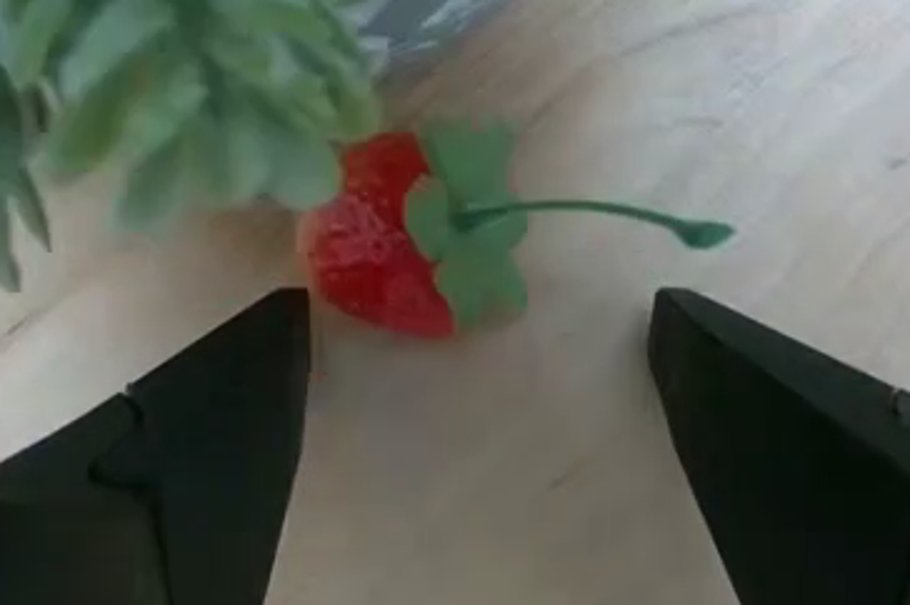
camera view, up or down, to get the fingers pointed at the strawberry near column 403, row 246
up

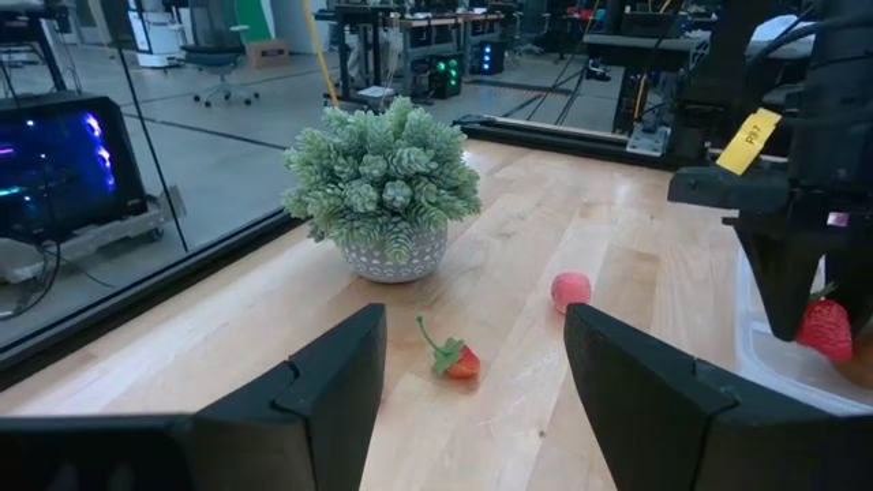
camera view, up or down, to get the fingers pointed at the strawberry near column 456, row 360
down

